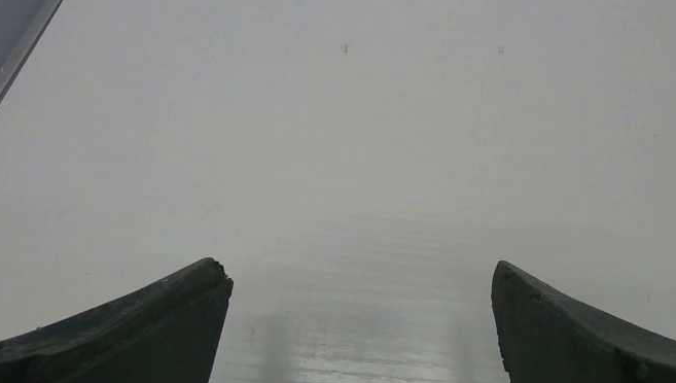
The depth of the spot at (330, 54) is 27.0 cm.
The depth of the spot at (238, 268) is 20.3 cm.
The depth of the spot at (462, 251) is 19.6 cm.
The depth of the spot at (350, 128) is 23.9 cm.
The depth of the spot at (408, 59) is 26.2 cm.
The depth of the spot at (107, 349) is 8.3 cm.
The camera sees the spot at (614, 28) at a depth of 26.0 cm.
